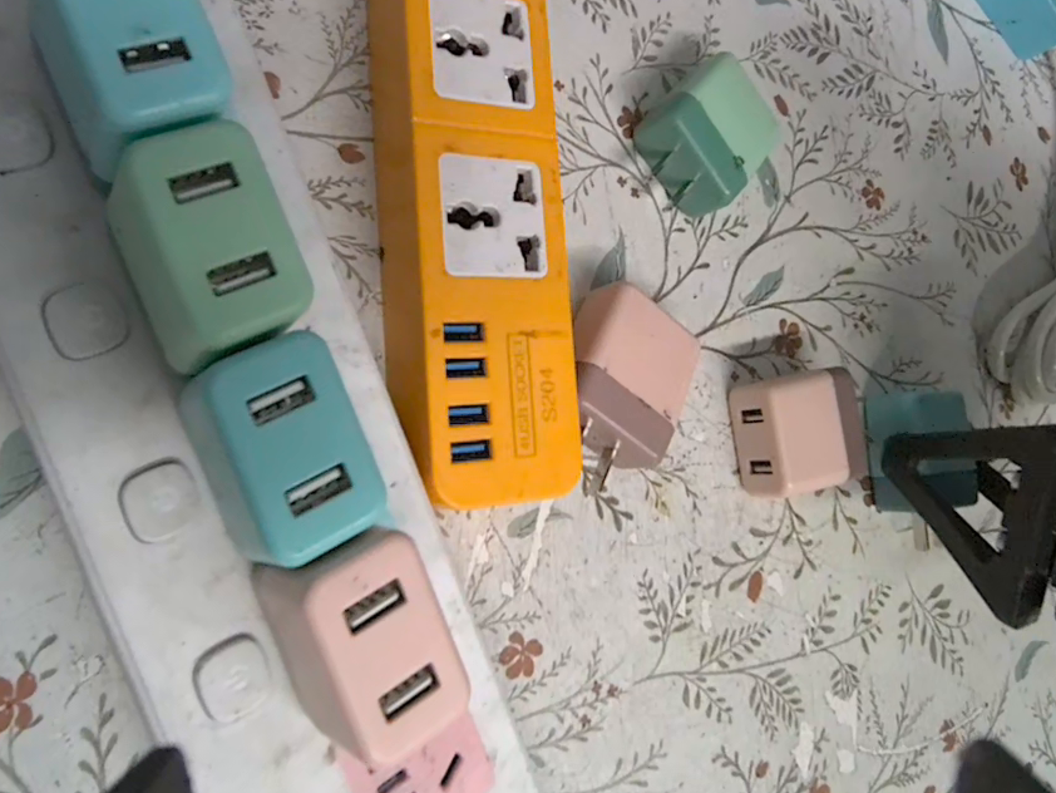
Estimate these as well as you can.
Answer: to be horizontally centred in the photo, the teal plug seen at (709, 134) moves left.
The horizontal direction the orange power strip must move in the image to reach the teal plug is right.
